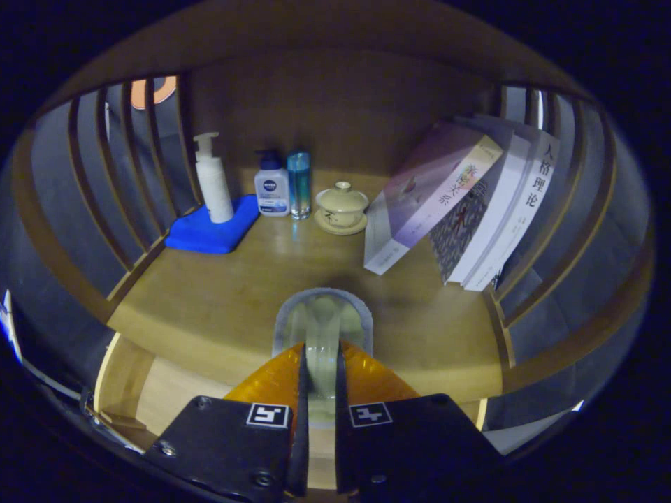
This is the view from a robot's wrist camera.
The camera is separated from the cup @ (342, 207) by 12.6 in.
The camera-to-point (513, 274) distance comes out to 8.6 in.
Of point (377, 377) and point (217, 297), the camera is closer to point (377, 377).
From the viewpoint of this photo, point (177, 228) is 12.1 in away.
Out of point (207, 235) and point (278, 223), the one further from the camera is point (278, 223).
